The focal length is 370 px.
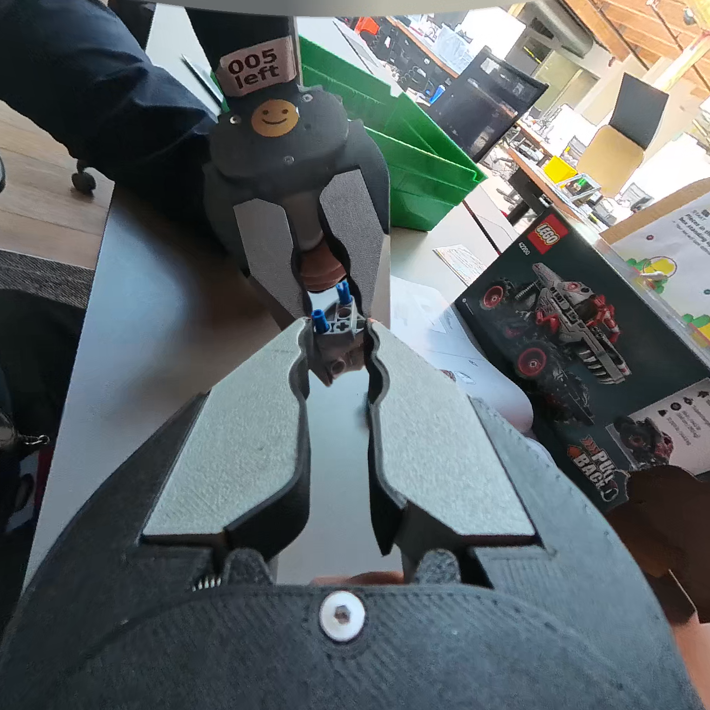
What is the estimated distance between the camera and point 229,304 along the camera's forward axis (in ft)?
0.867

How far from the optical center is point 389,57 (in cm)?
405.1

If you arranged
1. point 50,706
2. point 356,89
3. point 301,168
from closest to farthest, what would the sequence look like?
point 50,706 → point 301,168 → point 356,89

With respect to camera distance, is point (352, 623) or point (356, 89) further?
point (356, 89)

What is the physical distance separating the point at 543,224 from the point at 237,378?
38.0 centimetres

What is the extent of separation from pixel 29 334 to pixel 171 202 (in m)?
0.193

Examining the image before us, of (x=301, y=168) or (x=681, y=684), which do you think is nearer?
(x=681, y=684)

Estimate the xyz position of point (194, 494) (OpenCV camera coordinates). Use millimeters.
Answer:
(-30, 26, 68)

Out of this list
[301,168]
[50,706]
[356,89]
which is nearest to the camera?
[50,706]

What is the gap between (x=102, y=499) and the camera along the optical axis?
2.63 inches

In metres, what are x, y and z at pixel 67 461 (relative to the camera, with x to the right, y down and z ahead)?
(-0.125, 0.047, 0.157)

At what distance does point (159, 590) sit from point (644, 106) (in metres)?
2.384

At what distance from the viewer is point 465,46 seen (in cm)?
303.9

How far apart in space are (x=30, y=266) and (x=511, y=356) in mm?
1246

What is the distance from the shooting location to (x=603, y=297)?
334 mm

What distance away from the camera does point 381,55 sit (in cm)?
414.0

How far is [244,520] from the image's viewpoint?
0.211 feet

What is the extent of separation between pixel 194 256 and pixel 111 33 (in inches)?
6.02

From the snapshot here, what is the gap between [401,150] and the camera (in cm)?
39.3

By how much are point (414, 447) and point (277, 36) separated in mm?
194

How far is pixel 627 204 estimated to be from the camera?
3902 millimetres

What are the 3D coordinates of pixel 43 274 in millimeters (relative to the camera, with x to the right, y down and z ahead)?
(-867, -222, 1010)

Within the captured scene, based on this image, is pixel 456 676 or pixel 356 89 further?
pixel 356 89
